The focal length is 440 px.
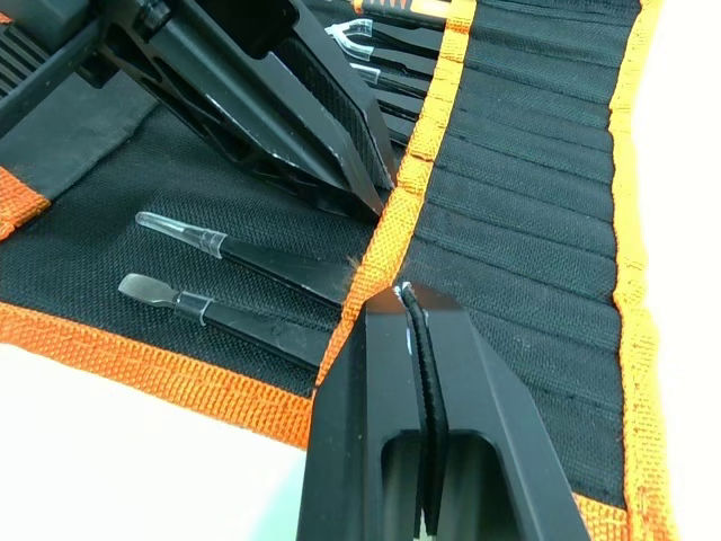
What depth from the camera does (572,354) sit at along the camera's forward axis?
0.100 m

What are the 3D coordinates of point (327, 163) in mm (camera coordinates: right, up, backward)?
(-8, 26, -113)

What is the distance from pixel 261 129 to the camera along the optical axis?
10.0 cm

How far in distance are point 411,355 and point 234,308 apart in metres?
0.051

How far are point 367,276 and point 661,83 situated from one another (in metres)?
0.135

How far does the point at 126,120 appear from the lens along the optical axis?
14.1 centimetres

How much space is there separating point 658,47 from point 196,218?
0.588ft

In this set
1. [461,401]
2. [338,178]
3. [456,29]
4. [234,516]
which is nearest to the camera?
[461,401]

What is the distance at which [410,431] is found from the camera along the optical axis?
0.057 meters

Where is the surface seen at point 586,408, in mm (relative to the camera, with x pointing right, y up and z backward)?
(47, -29, -92)

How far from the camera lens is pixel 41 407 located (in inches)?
3.77

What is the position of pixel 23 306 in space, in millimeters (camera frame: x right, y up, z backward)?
(-80, -9, -106)

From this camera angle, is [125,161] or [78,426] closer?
[78,426]

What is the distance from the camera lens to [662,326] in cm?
10.5

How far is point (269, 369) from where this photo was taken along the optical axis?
0.098m

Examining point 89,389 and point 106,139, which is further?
point 106,139

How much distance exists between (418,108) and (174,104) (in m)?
0.076

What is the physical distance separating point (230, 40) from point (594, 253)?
0.103 metres

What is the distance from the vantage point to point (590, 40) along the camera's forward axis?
0.170 meters

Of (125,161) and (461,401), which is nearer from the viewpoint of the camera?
(461,401)

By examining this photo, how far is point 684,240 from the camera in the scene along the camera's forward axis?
4.76 inches

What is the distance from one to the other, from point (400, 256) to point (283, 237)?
31 millimetres

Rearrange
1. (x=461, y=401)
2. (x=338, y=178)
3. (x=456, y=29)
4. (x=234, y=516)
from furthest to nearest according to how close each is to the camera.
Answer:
1. (x=456, y=29)
2. (x=338, y=178)
3. (x=234, y=516)
4. (x=461, y=401)
